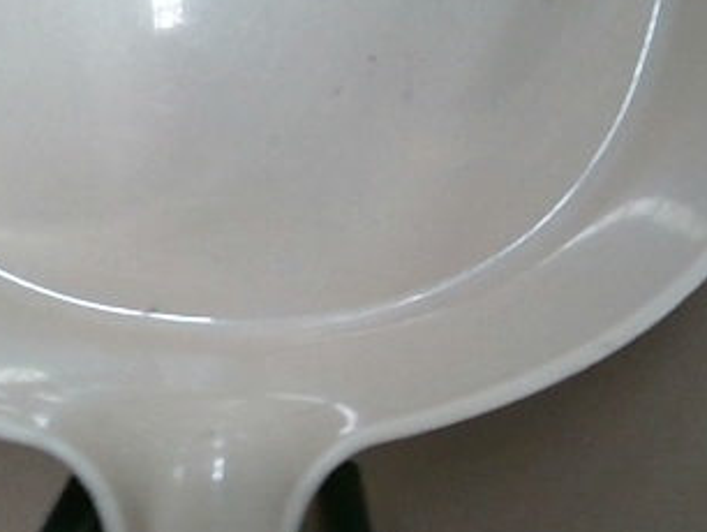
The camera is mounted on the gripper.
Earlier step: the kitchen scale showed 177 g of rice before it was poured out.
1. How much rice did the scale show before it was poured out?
177 g
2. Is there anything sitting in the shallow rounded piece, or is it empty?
The visible part looks empty
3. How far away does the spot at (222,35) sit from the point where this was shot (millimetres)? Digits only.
196
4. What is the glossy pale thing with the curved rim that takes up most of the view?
It looks like a shallow, rounded dish or pan, with a narrower part extending from its edge.
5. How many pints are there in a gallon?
There are 8 pints in a gallon.
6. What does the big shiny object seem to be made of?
Smooth plastic or a glazed, enamel-like material
